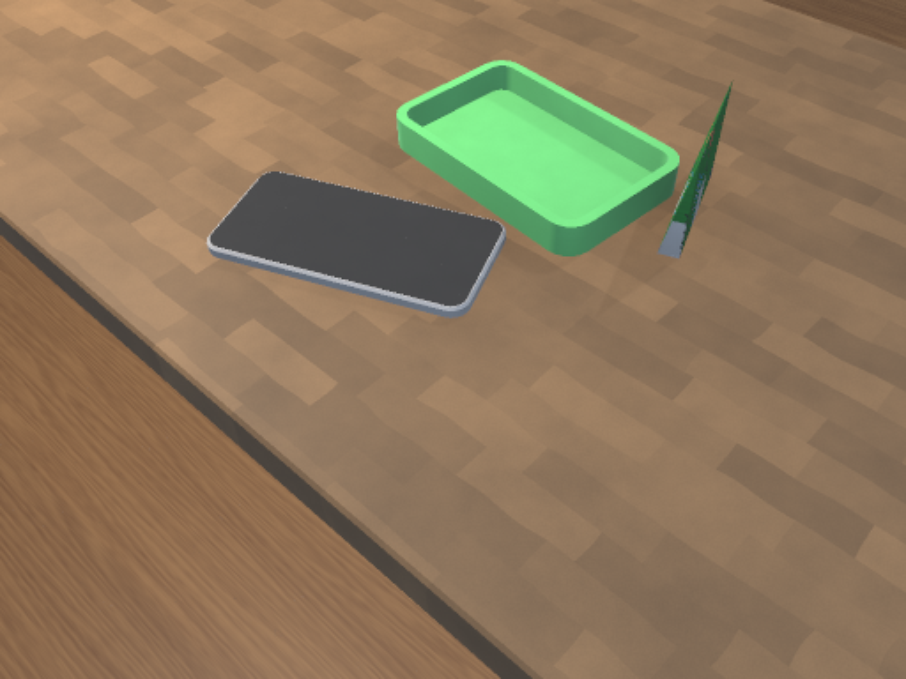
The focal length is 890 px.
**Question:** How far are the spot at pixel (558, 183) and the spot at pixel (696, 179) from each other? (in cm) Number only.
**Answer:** 10.3

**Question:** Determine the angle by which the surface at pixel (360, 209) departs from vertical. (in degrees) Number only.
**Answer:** 90

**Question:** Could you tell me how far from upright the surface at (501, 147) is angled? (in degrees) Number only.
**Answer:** 90

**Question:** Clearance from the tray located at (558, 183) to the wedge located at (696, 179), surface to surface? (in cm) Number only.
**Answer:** 0.5

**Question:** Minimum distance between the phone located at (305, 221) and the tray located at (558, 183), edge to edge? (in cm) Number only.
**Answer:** 0.9

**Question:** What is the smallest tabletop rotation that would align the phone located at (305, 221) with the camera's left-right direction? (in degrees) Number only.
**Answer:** 21

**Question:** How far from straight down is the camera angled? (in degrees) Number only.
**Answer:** 43

